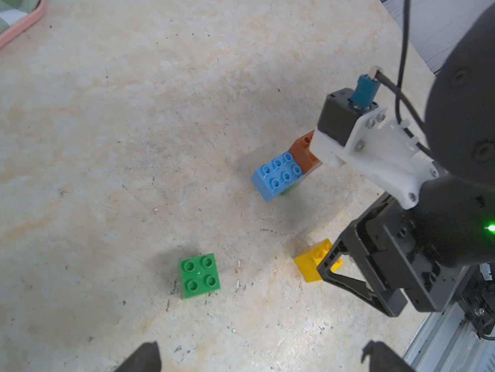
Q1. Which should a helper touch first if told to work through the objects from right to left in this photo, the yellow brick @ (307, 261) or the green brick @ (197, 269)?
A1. the yellow brick

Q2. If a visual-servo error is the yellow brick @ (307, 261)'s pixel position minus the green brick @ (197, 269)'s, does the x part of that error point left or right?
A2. right

